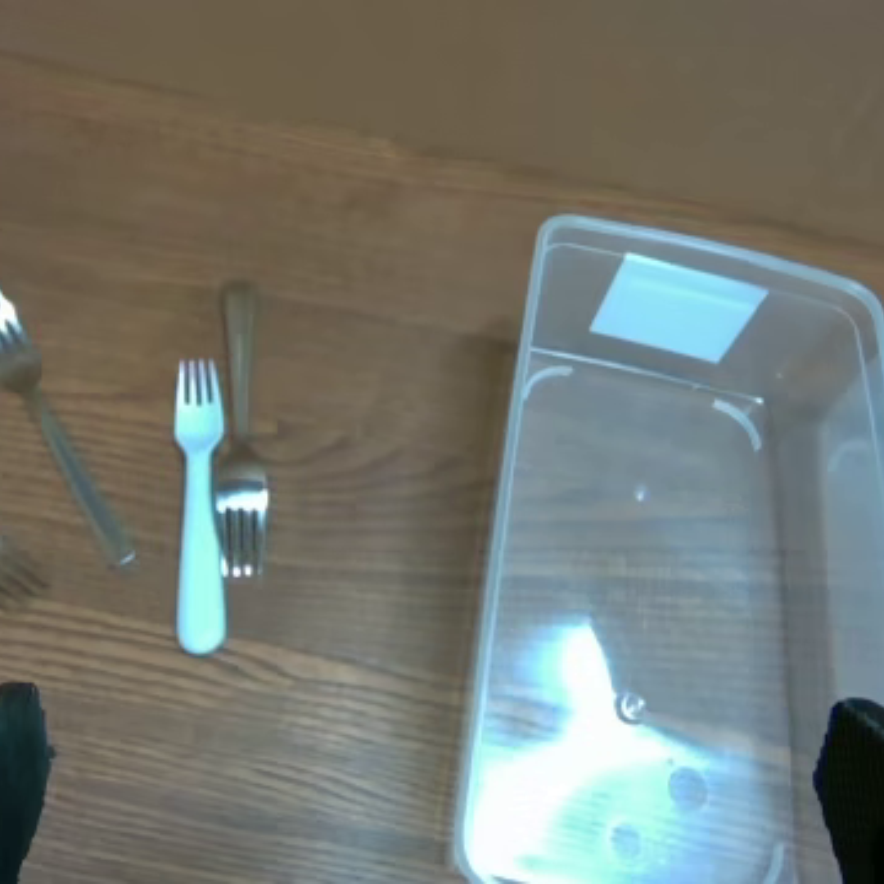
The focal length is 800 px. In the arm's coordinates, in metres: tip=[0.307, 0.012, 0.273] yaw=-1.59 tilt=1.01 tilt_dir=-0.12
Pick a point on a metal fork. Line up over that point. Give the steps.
Metal fork: at (11, 357)
Where the gripper would land: (328, 872)
Gap right in the image ≈ -0.191 m
Gap up in the image ≈ 0.243 m
Image right, in the arm's axes = (cos(yaw), sin(yaw)) = (cos(-1.59), sin(-1.59)) = (-0.019, -1.000)
Image up, in the arm's axes = (-sin(yaw), cos(yaw)) = (1.000, -0.019)
Move = gap right × image right + gap up × image up = -0.191 × (-0.019, -1.000) + 0.243 × (1.000, -0.019) = (0.247, 0.186) m
New position = tip + move = (0.307, 0.012) + (0.247, 0.186) = (0.554, 0.198) m
Length of the move = √(0.247² + 0.186²) = 0.309 m
Lined up to begin with (within 0.02 m)? 0.309 ≥ 0.02, so no
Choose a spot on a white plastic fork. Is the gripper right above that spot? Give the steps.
White plastic fork: at (197, 413)
Where the gripper would land: (328, 872)
Gap right in the image ≈ -0.086 m
Gap up in the image ≈ 0.216 m
Image right, in the arm's axes = (cos(yaw), sin(yaw)) = (cos(-1.59), sin(-1.59)) = (-0.019, -1.000)
Image up, in the arm's axes = (-sin(yaw), cos(yaw)) = (1.000, -0.019)
Move = gap right × image right + gap up × image up = -0.086 × (-0.019, -1.000) + 0.216 × (1.000, -0.019) = (0.218, 0.082) m
New position = tip + move = (0.307, 0.012) + (0.218, 0.082) = (0.525, 0.094) m
Length of the move = √(0.218² + 0.082²) = 0.233 m
Lined up (within 0.02 m)? 0.233 ≥ 0.02, so no
